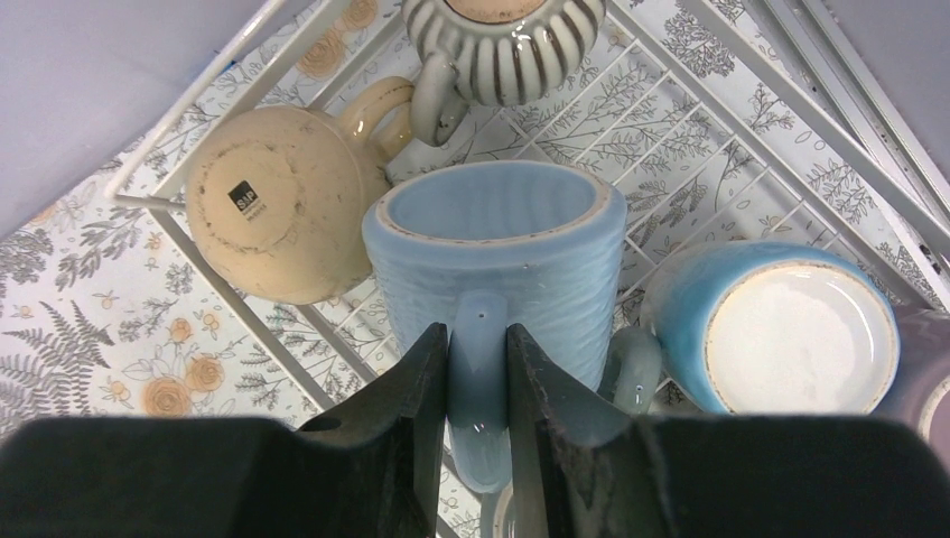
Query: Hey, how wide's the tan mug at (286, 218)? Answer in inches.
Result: The tan mug at (286, 218) is approximately 3.6 in in width.
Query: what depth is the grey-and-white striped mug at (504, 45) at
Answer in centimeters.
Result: The grey-and-white striped mug at (504, 45) sits 21.5 cm from the camera.
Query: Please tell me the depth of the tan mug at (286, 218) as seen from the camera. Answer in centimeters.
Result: The camera is separated from the tan mug at (286, 218) by 21.2 cm.
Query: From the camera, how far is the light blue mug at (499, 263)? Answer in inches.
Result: The camera sees the light blue mug at (499, 263) at a depth of 5.7 in.
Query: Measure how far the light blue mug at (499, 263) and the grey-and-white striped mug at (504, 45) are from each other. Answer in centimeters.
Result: As the crow flies, the light blue mug at (499, 263) to the grey-and-white striped mug at (504, 45) is 12.2 cm.
